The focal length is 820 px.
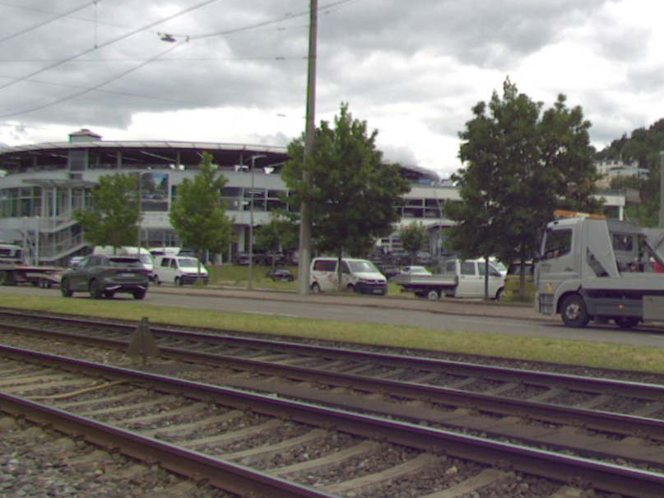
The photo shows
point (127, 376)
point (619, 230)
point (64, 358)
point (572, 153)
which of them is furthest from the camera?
point (572, 153)

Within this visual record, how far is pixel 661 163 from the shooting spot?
3810cm

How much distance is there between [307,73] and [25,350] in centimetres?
2388

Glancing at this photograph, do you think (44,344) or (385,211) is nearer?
(44,344)

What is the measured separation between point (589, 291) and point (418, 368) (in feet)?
27.4

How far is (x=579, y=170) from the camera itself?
28196 millimetres

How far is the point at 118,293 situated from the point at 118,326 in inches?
465

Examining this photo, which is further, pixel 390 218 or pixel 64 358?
pixel 390 218

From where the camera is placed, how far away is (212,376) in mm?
11595

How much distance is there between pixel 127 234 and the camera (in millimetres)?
57857

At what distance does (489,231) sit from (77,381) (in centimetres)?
1929

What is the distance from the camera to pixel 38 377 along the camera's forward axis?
1180 centimetres

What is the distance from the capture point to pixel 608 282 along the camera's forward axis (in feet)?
60.7

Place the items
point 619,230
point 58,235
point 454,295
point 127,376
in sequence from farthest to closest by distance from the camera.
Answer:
1. point 58,235
2. point 454,295
3. point 619,230
4. point 127,376

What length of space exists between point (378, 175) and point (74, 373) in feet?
87.3

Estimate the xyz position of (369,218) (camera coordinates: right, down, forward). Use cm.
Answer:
(173, -131, 3661)

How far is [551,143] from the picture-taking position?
26.8m

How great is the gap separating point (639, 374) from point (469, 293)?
27135 mm

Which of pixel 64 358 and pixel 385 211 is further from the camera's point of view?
pixel 385 211

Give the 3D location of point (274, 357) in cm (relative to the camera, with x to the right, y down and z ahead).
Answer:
(-84, 165, 1336)

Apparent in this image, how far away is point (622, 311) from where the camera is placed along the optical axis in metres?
16.9

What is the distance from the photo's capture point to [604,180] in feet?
89.9

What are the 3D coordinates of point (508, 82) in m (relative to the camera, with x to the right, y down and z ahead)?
(6.06, -5.61, 27.74)
